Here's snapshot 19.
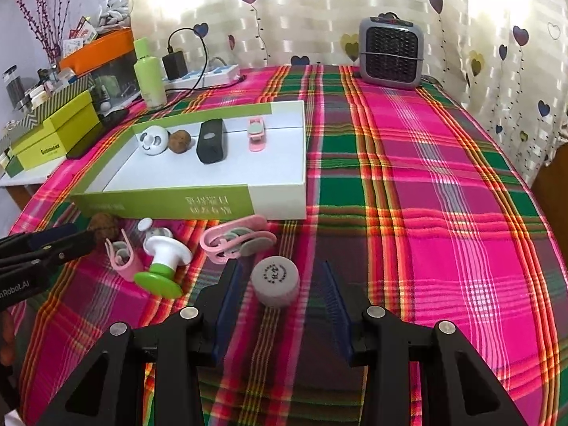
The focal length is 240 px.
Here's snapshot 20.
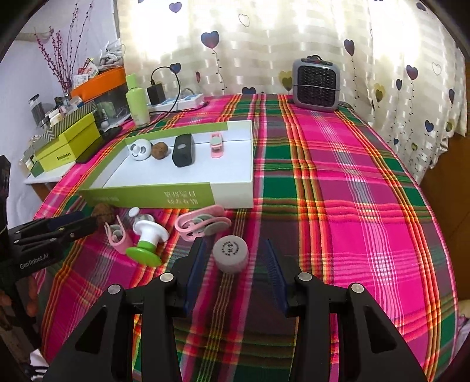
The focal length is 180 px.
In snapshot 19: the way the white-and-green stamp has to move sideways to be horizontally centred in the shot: right.
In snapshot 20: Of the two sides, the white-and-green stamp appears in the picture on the left.
